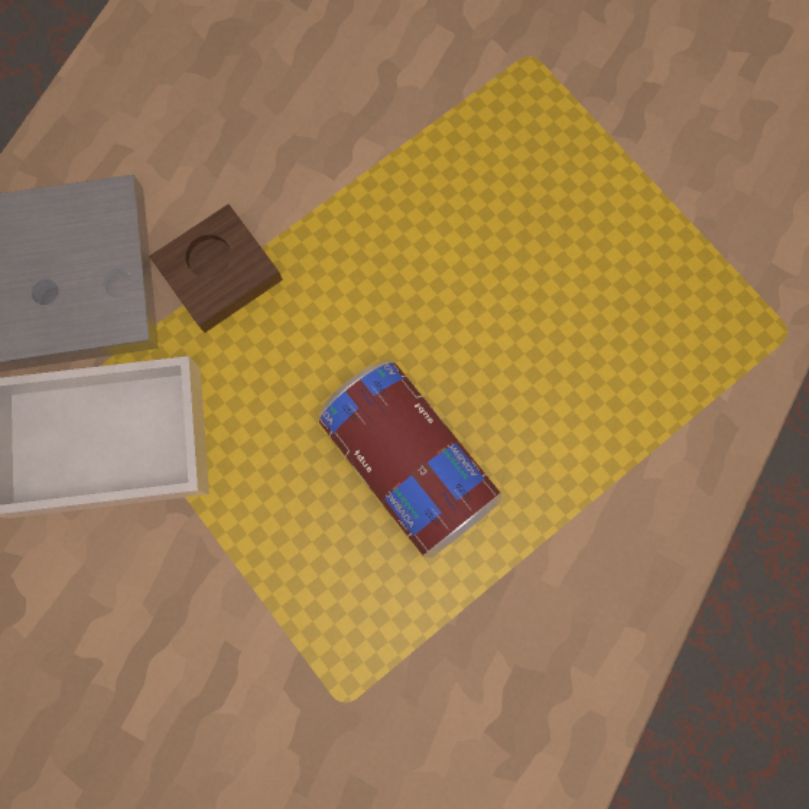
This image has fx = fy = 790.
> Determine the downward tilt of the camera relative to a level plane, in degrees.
78 degrees.
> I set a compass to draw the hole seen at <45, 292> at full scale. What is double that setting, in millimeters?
19 millimeters.
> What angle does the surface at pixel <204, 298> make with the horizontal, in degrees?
0 degrees.
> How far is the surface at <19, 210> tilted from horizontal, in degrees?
0 degrees.
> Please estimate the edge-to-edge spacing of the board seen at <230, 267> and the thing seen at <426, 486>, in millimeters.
106 millimeters.
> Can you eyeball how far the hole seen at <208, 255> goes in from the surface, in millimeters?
8 millimeters.
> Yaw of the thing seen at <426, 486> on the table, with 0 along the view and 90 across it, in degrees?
38 degrees.
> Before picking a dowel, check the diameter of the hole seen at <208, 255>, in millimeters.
33 millimeters.
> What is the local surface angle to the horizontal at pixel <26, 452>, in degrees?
0 degrees.
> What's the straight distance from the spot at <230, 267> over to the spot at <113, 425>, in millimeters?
140 millimeters.
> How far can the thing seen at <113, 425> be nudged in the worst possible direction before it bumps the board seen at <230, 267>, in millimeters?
26 millimeters.
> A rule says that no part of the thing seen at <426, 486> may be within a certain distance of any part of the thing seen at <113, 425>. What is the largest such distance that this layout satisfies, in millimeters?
85 millimeters.
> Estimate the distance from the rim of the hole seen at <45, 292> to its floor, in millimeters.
16 millimeters.
